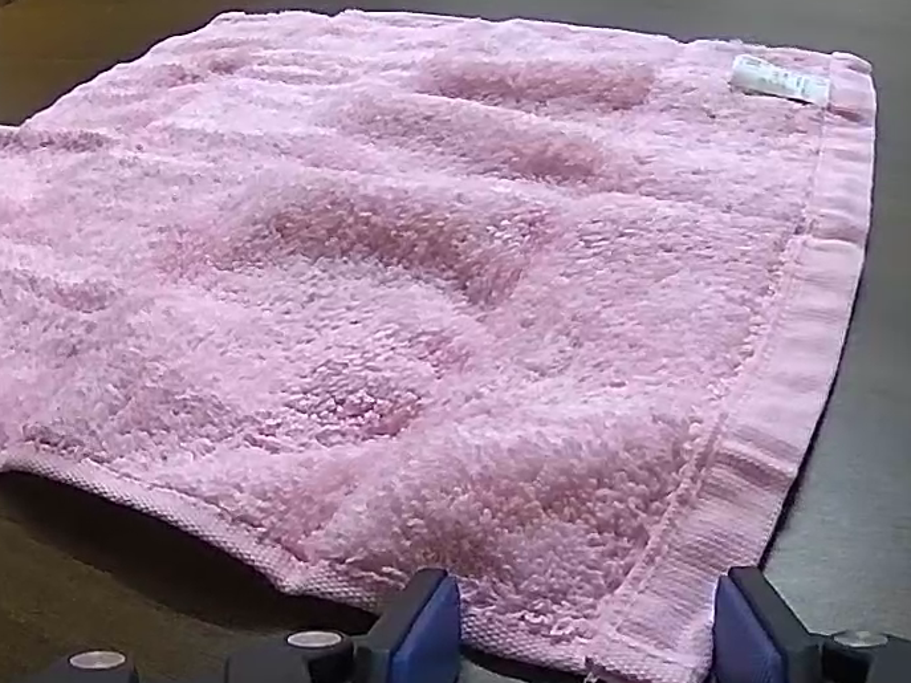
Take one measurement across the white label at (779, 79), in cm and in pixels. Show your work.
True span ≈ 3.9 cm
Opposite edges: (731, 70), (830, 90)
Span in the image = sqrt((830 - 731)^2 + (90 - 70)^2) = 101 px
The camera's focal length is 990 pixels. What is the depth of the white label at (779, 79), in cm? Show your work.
Distance = focal length * true span / span in the image = 990 * 3.9 / 101 = 38.2 cm
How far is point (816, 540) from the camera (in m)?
0.19
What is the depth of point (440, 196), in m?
0.28
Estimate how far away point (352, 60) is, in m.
0.40
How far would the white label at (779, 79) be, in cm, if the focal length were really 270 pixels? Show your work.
Distance = focal length * true span / span in the image = 270 * 3.9 / 101 = 10.4 cm
